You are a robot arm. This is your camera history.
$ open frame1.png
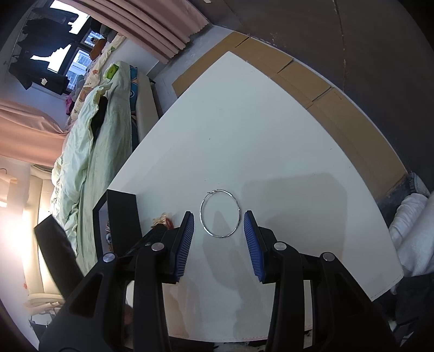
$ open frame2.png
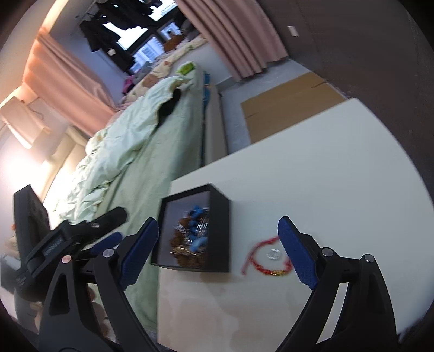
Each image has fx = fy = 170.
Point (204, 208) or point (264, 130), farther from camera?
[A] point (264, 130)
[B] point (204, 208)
[A] point (264, 130)
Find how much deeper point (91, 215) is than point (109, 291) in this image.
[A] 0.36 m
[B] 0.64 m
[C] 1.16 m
[B] 0.64 m
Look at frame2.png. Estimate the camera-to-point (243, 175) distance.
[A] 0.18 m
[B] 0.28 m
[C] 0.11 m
[B] 0.28 m
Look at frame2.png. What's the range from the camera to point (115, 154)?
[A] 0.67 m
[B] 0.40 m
[A] 0.67 m
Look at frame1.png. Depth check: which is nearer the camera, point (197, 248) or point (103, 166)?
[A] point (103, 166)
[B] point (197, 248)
[B] point (197, 248)
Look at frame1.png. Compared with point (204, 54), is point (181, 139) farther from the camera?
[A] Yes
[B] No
[B] No
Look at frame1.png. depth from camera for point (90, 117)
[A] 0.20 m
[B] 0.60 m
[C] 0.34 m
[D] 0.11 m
[B] 0.60 m
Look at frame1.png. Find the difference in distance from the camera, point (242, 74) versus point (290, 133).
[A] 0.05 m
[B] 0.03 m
[A] 0.05 m
